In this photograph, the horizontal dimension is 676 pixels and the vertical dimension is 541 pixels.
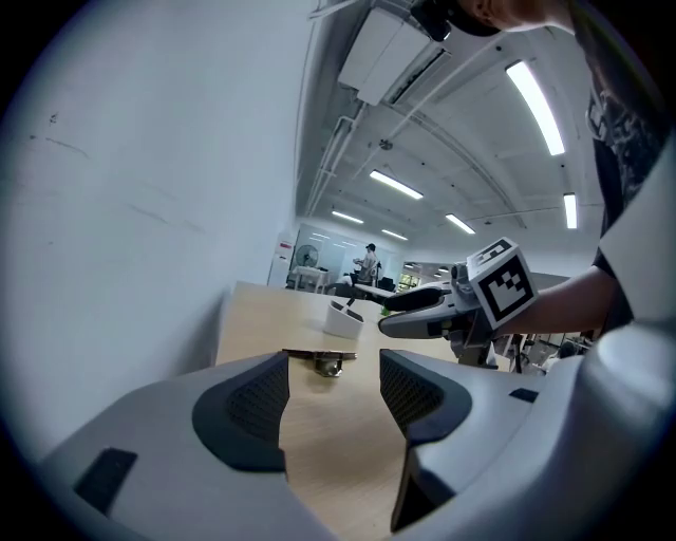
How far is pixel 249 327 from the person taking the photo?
380mm

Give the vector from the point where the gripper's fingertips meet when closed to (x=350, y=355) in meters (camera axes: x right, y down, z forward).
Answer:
(0.024, 0.148, 0.249)

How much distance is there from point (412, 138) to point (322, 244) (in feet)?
12.165

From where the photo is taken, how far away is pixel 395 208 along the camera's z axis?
5321 millimetres

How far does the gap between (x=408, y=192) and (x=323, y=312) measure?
3389 mm

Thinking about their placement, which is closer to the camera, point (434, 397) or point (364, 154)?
point (434, 397)

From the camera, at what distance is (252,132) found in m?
0.508

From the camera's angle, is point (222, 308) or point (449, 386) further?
point (222, 308)

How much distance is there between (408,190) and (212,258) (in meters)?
3.532

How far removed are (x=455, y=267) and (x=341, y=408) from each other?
0.269m

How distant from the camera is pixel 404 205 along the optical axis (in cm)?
494.7

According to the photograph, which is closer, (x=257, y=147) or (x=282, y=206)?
(x=257, y=147)

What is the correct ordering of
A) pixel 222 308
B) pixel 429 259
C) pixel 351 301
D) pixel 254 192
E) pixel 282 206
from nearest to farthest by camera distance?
1. pixel 351 301
2. pixel 222 308
3. pixel 254 192
4. pixel 282 206
5. pixel 429 259

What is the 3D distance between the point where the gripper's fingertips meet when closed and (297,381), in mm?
204

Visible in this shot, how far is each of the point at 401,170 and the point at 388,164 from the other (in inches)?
15.29

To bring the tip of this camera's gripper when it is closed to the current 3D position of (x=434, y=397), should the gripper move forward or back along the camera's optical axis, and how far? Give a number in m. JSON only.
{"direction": "back", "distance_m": 0.062}

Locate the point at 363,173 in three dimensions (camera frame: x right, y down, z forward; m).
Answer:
(0.733, -2.681, 3.921)

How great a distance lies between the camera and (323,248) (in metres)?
5.057

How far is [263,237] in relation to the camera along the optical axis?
1.441m

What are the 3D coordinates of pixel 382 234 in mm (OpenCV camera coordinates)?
(1584, -1315, 5313)

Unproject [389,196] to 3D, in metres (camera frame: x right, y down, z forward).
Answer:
(1.661, -2.423, 4.665)

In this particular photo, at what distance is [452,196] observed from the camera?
3590mm

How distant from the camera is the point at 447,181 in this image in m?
3.135

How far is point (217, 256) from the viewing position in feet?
1.860

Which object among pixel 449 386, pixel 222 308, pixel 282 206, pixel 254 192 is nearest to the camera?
pixel 449 386

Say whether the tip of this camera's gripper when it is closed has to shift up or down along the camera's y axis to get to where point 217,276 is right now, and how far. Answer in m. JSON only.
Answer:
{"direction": "up", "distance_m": 0.035}

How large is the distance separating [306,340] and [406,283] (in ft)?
17.618
